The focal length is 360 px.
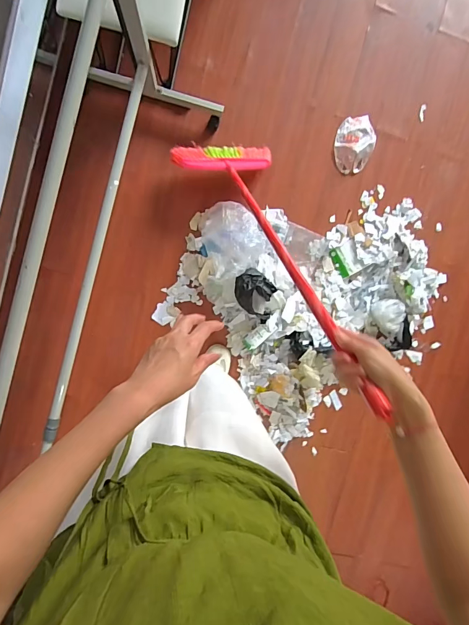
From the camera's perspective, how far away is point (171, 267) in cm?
126.4

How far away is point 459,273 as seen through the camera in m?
1.357

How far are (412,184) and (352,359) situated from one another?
3.601 ft

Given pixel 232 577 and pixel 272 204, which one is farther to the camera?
pixel 272 204

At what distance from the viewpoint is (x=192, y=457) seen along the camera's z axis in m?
0.484

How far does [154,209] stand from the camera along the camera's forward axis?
1.241 m

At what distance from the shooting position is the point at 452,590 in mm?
366

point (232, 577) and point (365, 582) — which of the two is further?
point (365, 582)

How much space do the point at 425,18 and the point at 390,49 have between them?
15.8cm

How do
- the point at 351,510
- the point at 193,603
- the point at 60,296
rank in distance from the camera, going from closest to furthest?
the point at 193,603 < the point at 60,296 < the point at 351,510

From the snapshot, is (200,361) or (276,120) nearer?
(200,361)

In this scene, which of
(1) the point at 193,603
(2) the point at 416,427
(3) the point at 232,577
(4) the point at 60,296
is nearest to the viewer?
(1) the point at 193,603

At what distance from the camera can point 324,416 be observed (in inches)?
53.16

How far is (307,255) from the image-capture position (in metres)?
1.304

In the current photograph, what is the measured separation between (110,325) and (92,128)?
65.4 cm

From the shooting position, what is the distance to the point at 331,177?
128.5 cm

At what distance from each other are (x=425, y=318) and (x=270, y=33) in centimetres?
112.9

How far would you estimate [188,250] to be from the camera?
4.138 feet

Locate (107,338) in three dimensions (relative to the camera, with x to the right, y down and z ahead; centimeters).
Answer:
(-42.8, 8.9, 122.9)

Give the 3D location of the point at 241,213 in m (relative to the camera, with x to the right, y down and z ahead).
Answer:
(0.022, -0.308, 1.138)

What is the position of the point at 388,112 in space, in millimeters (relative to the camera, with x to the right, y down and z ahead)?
(539, -702, 1280)

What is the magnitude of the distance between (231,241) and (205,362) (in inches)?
28.65

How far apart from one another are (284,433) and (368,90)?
1248mm
